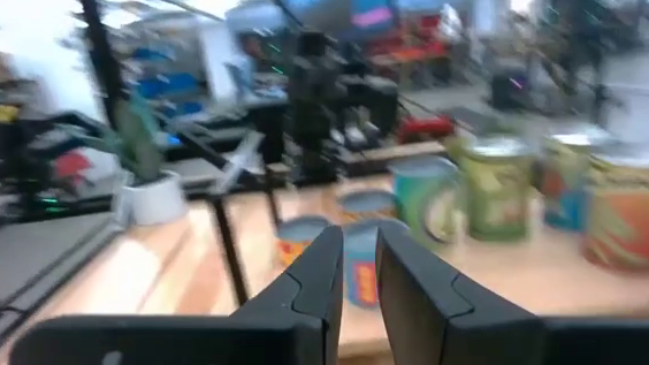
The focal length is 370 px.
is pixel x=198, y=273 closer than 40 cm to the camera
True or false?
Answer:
false
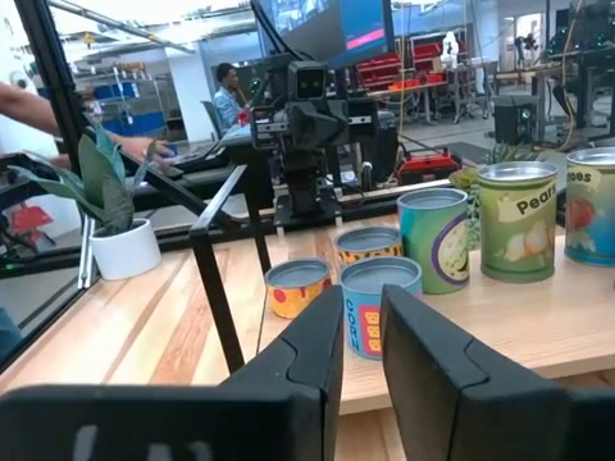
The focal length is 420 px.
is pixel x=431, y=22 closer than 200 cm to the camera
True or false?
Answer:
false
